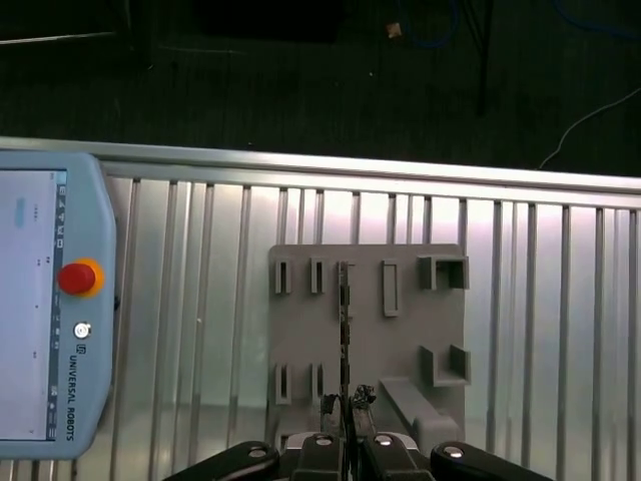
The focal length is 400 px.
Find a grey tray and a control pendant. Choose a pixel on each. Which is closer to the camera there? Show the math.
Grey tray: pixel (401, 336), depth ~ 42.1 cm
Control pendant: pixel (40, 312), depth ~ 37.9 cm
Comparison: 37.9 < 42.1
Closer: control pendant
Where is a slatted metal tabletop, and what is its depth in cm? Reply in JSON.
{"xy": [201, 302], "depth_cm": 42.0}
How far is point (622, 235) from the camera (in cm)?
44.5
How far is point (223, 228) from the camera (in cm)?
42.5
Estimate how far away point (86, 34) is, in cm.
119.6
